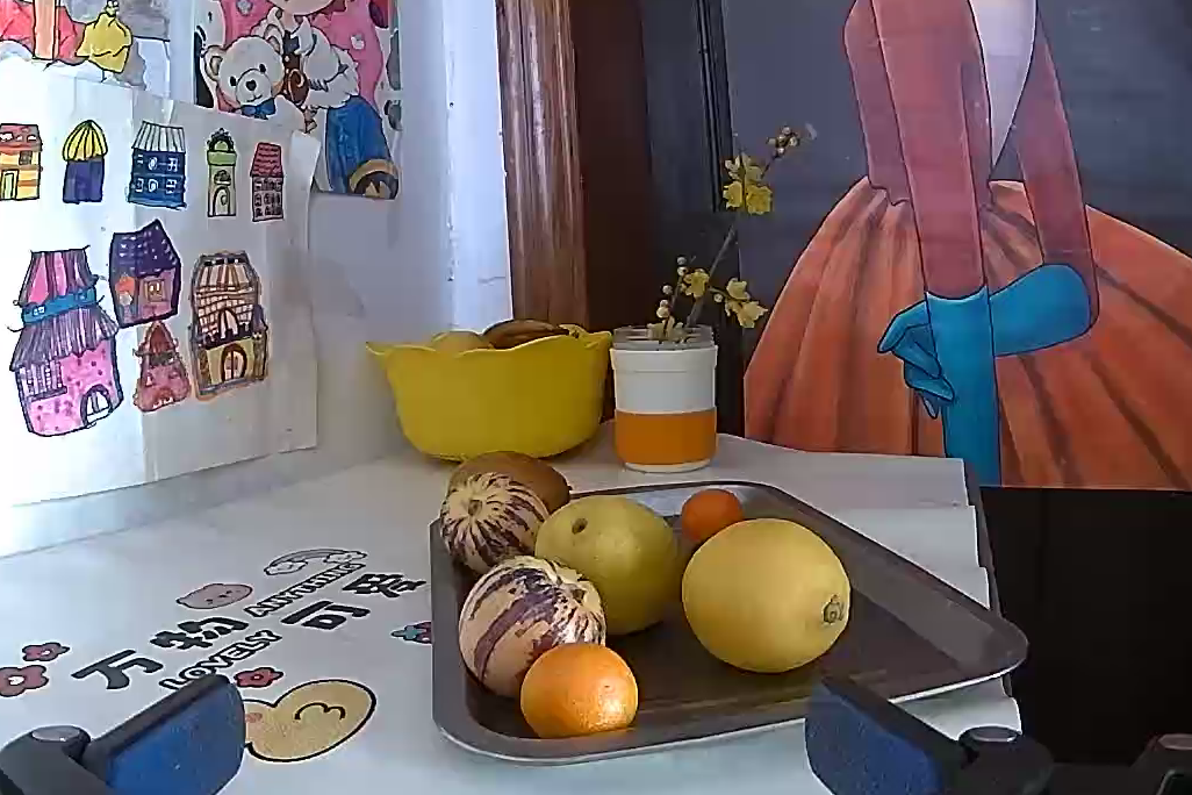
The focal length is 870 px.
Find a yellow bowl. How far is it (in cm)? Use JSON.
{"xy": [493, 394], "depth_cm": 61.8}
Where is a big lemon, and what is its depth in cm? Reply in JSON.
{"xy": [766, 594], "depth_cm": 26.4}
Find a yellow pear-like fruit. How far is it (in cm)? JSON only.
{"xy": [615, 559], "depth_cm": 29.9}
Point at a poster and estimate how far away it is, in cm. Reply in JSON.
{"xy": [981, 138], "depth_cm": 76.6}
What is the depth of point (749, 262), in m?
0.894
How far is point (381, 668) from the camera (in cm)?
30.8
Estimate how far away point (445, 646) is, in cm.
29.3
